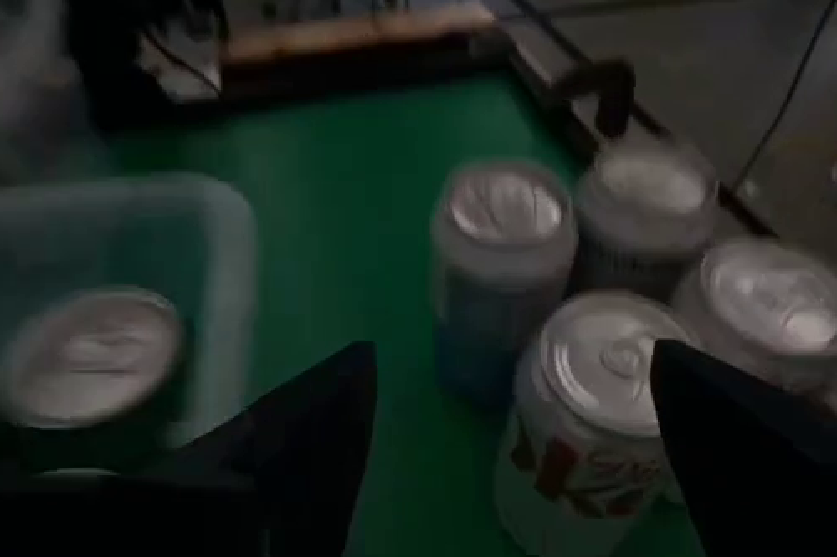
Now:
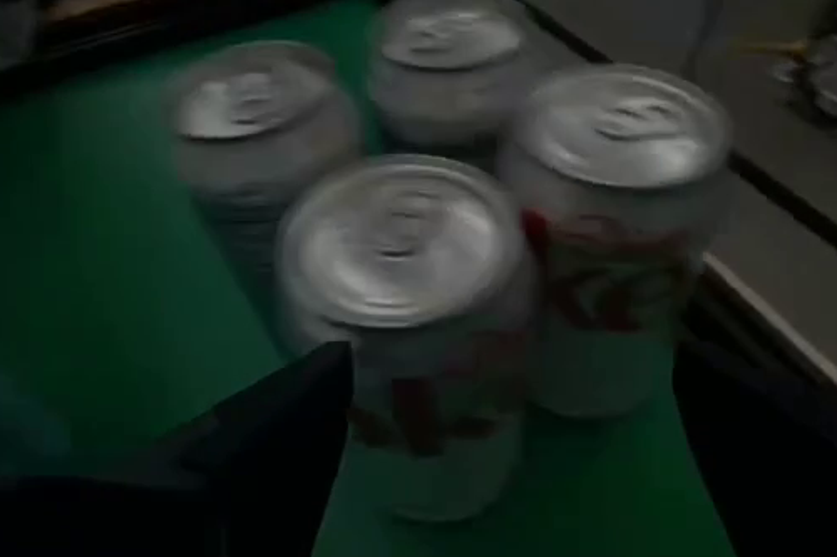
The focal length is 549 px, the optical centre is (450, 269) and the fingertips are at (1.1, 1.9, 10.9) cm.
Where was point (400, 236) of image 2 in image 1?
[625, 363]
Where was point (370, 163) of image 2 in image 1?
[605, 296]
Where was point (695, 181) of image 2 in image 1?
[827, 355]
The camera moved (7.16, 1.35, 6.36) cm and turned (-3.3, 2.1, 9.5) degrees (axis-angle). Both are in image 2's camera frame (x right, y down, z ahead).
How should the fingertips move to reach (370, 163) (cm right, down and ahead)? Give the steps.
Match in image 1: (605, 296)
Lens distortion: small
Without the rotation = (605, 296) rotated by (3.3, -2.1, -9.5) degrees = (583, 240)
Disparity in x = 583 - 370 = 213 px
Pixels from centre = 583 - 450 = 133 px
Depth = (focal length * move right - pixels from centre * move ahead) / disparity = (549 * 7.16 - 133 * 6.36) / 213 = (3930.84 - 845.88) / 213 = 3084.96 / 213 = 14.5 cm
Right of the camera = (x - centre x) * depth / focal length = (370 - 450) * 14.5 / 549 = -2.1 cm
Down from the camera = (y - centre y) * depth / focal length = (163 - 269) * 14.5 / 549 = -2.8 cm
From the fingertips = (right, down, depth) - fingertips = (-2.1, -2.8, 14.5) - (1.1, 1.9, 10.9) = (-3.2, -4.7, 3.6) cm
If I closed now, would that point be between the fingertips? no
